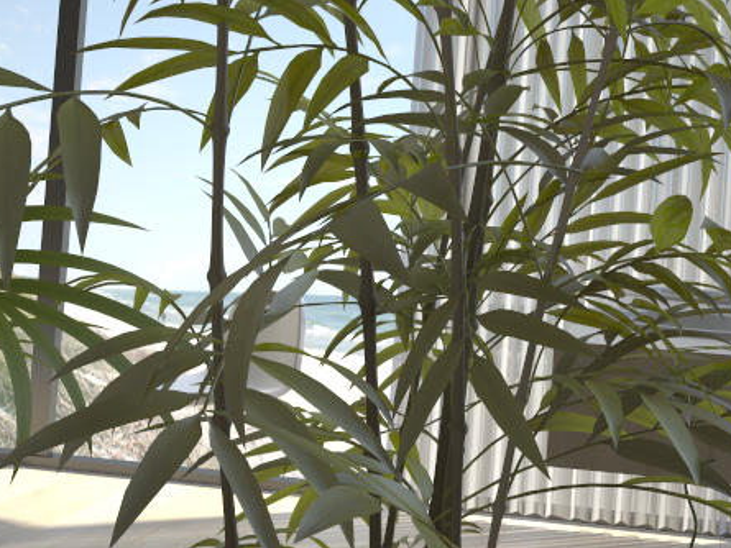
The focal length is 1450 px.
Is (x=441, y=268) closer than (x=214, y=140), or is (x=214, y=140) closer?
(x=214, y=140)

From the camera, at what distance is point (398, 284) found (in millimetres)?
1078

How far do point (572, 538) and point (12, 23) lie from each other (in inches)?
451

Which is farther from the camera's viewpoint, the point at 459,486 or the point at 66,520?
the point at 66,520

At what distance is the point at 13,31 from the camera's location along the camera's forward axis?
1456cm

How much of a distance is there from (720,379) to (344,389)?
566 inches

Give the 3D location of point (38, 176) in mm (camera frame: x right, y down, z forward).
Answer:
(-233, -70, 1053)

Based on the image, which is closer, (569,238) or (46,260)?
(46,260)

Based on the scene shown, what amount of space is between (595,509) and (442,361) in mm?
3818

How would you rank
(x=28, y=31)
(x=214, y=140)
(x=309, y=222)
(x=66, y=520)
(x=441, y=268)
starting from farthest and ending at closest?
(x=28, y=31), (x=66, y=520), (x=441, y=268), (x=214, y=140), (x=309, y=222)

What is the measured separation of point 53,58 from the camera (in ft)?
48.3

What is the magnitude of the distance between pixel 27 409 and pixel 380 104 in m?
14.3

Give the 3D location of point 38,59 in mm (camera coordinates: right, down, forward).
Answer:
(-3255, -2148, 14662)

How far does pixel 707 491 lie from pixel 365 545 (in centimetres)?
108

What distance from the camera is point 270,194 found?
49.8 ft

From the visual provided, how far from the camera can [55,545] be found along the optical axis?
394 cm

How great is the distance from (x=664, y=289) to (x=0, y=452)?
94.3 inches

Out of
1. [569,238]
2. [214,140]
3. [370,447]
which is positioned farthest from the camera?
[569,238]

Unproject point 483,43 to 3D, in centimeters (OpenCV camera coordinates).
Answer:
(37, -73, 455)

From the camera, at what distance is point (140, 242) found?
1505cm

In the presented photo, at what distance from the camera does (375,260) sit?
59 centimetres

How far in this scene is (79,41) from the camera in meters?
4.97

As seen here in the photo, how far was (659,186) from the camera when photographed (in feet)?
14.5
